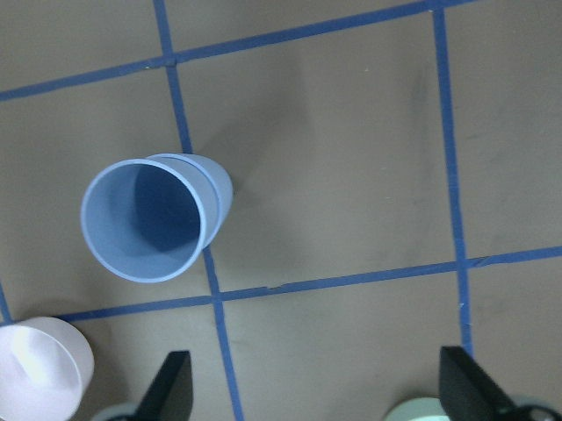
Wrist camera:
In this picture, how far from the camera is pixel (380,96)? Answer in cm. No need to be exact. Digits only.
37
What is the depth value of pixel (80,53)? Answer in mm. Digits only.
379
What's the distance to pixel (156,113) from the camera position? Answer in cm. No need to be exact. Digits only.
39
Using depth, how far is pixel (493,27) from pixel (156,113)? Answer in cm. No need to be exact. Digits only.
31
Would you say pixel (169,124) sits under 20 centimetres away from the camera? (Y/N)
N
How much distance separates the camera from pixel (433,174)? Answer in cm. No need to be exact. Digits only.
37
